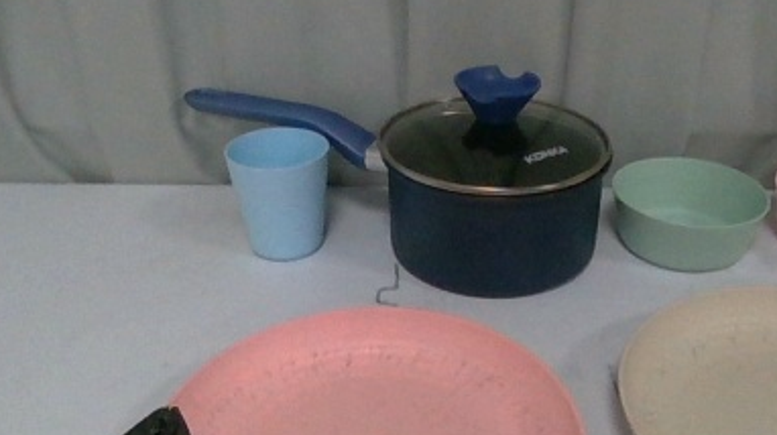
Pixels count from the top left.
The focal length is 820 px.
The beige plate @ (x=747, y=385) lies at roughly 49.2 cm from the camera.
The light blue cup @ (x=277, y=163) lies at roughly 63.1 cm from the camera.
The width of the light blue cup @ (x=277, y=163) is 6.2 cm.
